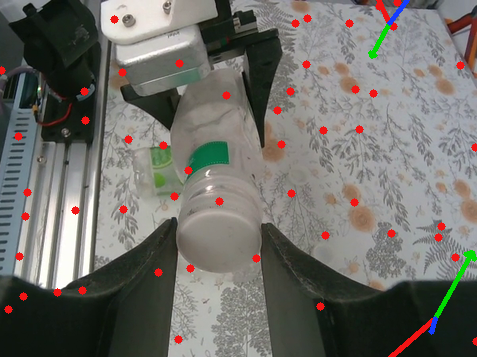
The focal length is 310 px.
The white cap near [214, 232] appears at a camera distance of 14 centimeters.
